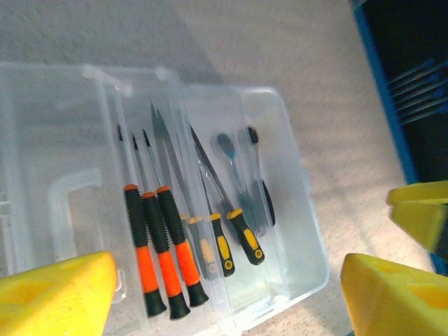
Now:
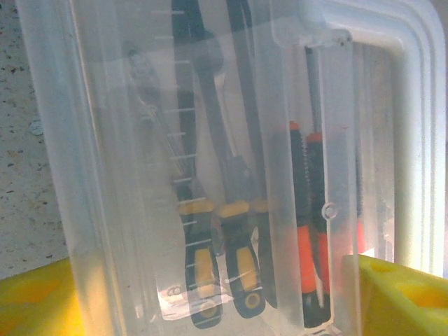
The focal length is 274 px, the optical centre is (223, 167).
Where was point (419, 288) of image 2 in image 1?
on the gripper
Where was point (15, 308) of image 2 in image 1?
on the gripper
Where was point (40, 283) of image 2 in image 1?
on the gripper
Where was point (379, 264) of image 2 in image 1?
on the gripper
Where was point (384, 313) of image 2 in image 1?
on the gripper
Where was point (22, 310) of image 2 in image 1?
on the gripper
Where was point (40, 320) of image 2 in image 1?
on the gripper
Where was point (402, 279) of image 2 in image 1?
on the gripper
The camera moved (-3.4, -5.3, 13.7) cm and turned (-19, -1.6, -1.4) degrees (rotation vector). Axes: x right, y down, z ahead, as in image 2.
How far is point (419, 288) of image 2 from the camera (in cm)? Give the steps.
In image 1: it moves with the camera, so can't triangulate
Depth by eye ≈ 6.9 cm
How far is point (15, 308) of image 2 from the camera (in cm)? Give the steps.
In image 1: it moves with the camera, so can't triangulate
Depth by eye ≈ 5.9 cm
